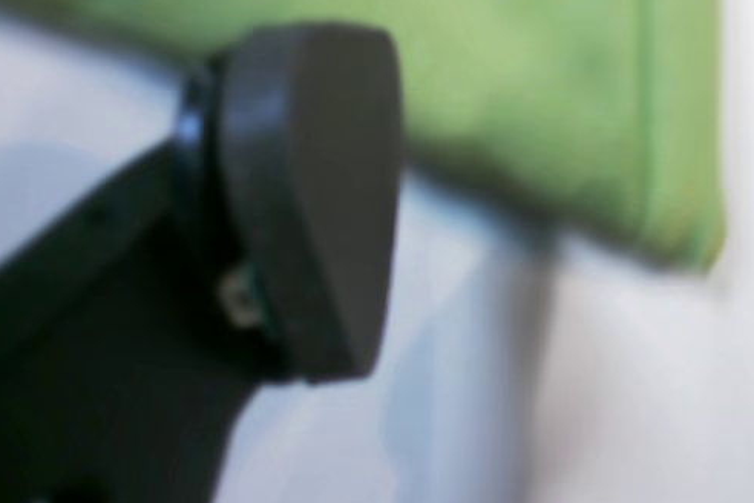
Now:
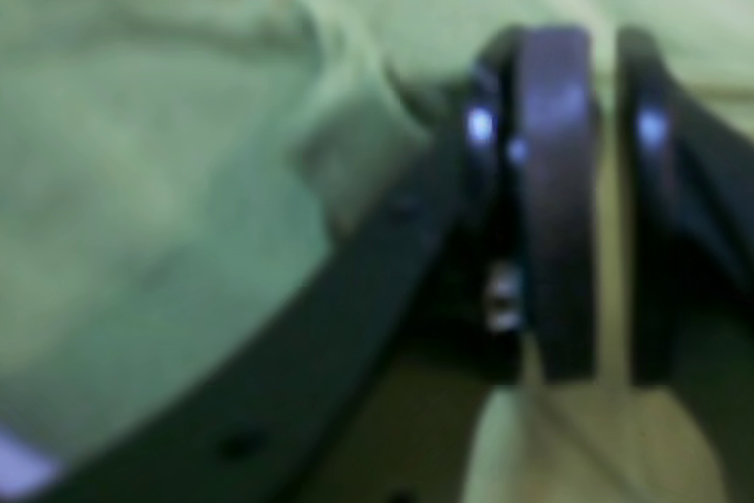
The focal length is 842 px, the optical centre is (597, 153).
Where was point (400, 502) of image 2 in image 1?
on the gripper
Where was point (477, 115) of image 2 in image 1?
on the gripper
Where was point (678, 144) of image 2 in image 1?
on the gripper
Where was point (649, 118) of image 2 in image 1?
on the gripper
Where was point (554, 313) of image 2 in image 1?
on the gripper
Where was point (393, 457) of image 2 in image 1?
on the gripper
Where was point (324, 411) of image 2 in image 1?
on the gripper
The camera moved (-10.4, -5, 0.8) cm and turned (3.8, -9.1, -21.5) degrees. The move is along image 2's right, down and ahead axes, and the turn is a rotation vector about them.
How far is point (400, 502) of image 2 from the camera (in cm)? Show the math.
Same point in image 1: it moves with the camera, so can't triangulate
Estimated depth ≈ 7.4 cm
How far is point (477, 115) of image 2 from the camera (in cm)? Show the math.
Same point in image 1: it moves with the camera, so can't triangulate
Estimated depth ≈ 9.6 cm
